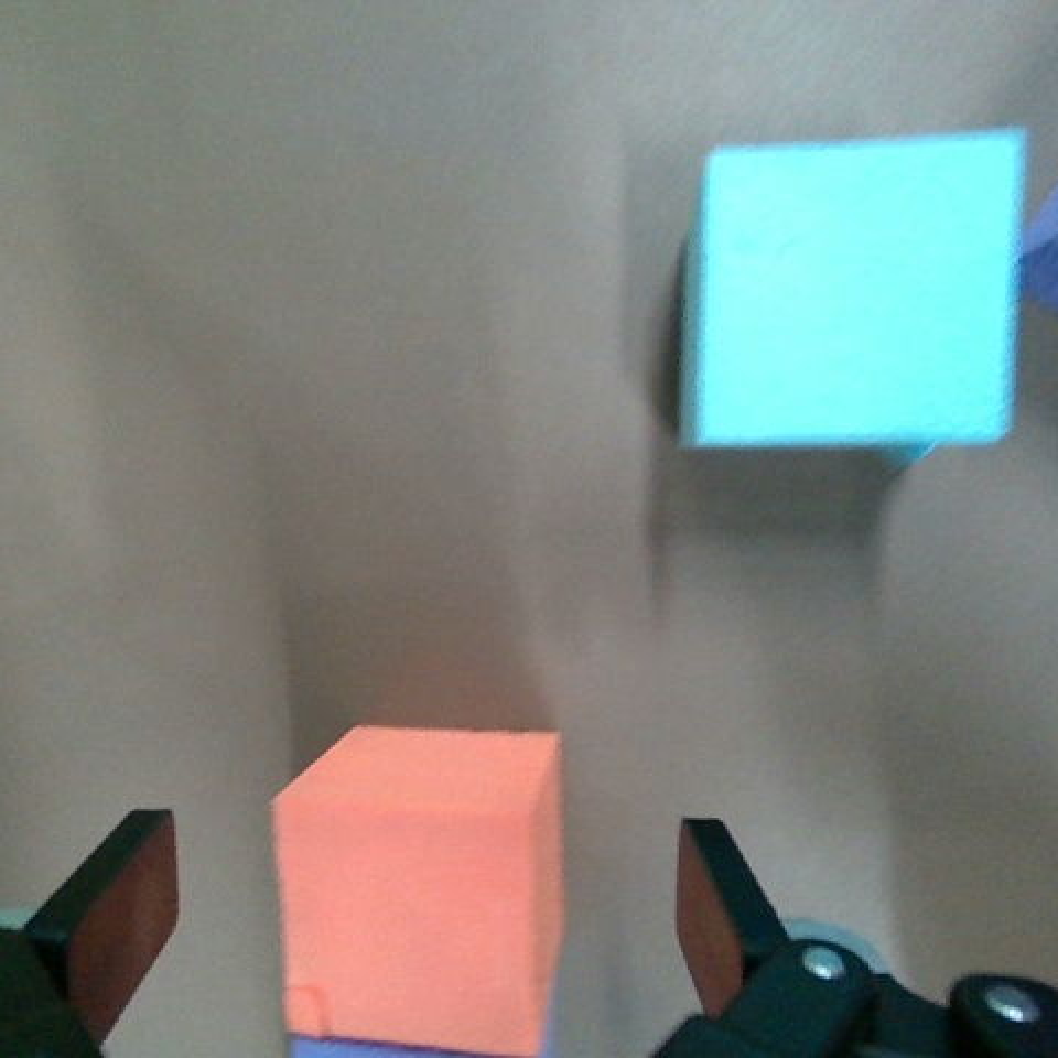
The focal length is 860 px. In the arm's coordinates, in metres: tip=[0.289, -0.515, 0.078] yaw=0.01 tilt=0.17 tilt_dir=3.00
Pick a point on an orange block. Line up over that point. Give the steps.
Orange block: at (422, 880)
Spot straight below the gripper: (467, 789)
Gap right in the picture ≈ -0.009 m
Gap up in the picture ≈ -0.019 m
Picture right, in the arm's axes = (cos(yaw), sin(yaw)) = (cos(0.01), sin(0.01)) = (1.000, 0.010)
Picture up, in the arm's axes = (-sin(yaw), cos(yaw)) = (-0.010, 1.000)
Move = gap right × picture right + gap up × picture up = -0.009 × (1.000, 0.010) + (-0.019) × (-0.010, 1.000) = (-0.009, -0.019) m
Goal = tip + move = (0.289, -0.515) + (-0.009, -0.019) = (0.280, -0.534) m
Length of the move = √((-0.009)² + (-0.019)²) = 0.021 m
Lined up already (within 0.02 m)? 0.021 ≥ 0.02, so no
